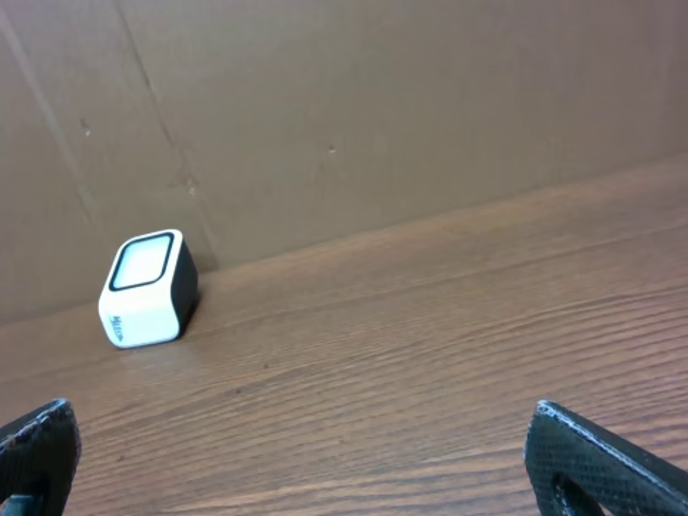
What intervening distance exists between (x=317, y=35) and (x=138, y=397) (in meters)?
0.443

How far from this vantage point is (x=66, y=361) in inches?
20.26

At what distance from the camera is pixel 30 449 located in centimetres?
7.4

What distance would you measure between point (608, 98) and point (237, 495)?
601 millimetres

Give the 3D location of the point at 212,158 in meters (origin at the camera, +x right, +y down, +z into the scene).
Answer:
(-0.172, -0.130, 0.593)

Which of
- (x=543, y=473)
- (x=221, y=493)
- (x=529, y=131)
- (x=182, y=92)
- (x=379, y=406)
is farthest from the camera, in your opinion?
(x=529, y=131)

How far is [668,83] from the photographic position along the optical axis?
59.0 cm

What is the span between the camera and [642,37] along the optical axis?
0.566 m

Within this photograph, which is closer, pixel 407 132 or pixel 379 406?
pixel 379 406

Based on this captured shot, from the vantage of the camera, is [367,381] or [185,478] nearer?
[185,478]

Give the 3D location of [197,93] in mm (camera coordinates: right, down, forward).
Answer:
(-183, -204, 559)

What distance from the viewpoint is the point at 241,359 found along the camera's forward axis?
0.442m

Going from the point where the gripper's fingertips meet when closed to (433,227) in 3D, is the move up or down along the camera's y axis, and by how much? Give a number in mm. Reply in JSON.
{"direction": "up", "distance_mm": 74}

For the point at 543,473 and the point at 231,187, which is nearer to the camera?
the point at 543,473

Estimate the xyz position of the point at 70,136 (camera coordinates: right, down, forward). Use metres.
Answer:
(-0.355, -0.158, 0.570)

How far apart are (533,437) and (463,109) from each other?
1.798ft

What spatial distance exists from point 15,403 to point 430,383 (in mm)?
433

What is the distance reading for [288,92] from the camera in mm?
566

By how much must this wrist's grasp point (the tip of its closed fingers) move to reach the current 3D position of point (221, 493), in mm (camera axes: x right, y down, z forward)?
(-74, 126, 215)

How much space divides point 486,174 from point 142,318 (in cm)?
46.0

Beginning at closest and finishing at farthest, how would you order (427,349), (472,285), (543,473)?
(543,473) → (427,349) → (472,285)

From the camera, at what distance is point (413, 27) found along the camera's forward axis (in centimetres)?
54.5

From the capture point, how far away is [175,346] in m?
0.492

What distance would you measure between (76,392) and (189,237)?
254mm

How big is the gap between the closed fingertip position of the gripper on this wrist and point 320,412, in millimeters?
277

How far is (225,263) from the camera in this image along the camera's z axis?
0.654 metres

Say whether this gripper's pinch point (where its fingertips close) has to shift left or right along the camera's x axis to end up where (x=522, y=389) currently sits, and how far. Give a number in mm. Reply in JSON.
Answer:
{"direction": "right", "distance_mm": 133}
